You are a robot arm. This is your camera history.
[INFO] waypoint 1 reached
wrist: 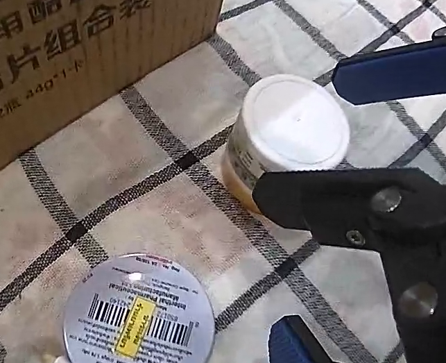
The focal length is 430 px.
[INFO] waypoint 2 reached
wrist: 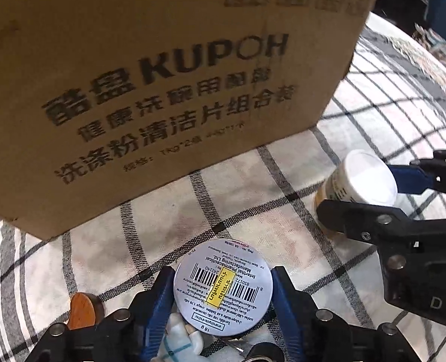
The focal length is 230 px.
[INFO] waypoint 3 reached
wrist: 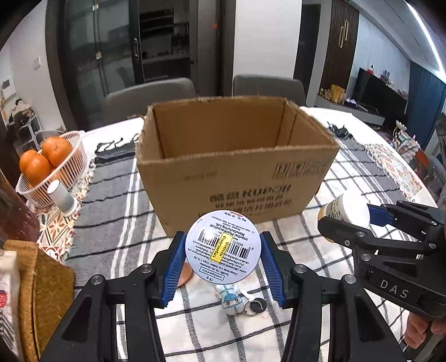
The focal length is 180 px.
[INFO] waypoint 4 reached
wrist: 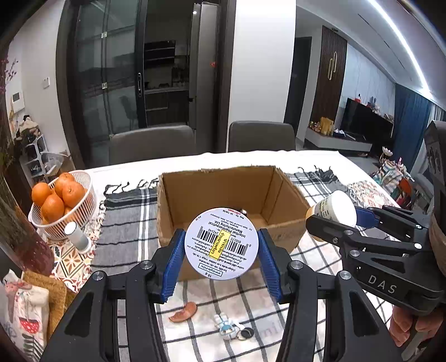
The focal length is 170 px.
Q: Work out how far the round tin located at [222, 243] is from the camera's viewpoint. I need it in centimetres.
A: 10.5
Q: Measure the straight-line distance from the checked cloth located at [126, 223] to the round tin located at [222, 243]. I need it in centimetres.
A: 37.4
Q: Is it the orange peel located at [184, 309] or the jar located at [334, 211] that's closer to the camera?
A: jar
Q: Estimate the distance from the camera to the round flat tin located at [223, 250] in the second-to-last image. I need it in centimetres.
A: 10.2
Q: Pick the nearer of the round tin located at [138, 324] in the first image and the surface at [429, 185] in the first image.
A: surface at [429, 185] in the first image
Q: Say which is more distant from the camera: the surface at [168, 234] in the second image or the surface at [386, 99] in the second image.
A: surface at [386, 99] in the second image
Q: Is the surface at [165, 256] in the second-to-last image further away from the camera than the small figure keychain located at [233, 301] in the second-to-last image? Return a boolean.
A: false
